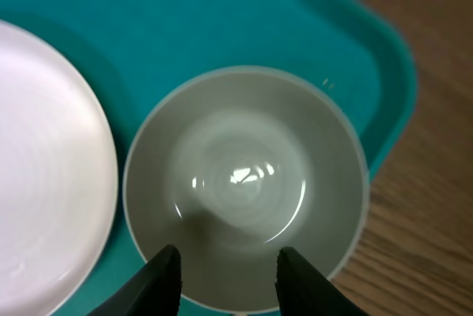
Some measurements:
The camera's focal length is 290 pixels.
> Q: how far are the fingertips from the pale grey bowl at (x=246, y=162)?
That's about 9.5 centimetres.
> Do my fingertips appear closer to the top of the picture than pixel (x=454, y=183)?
No.
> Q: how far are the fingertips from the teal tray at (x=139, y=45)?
That's about 15.4 centimetres.
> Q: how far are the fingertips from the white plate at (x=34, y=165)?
That's about 15.2 centimetres.
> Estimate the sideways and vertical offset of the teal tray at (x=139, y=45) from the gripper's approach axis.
Move the gripper 5.9 centimetres left and 6.0 centimetres up.
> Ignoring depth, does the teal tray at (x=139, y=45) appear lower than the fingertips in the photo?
No.
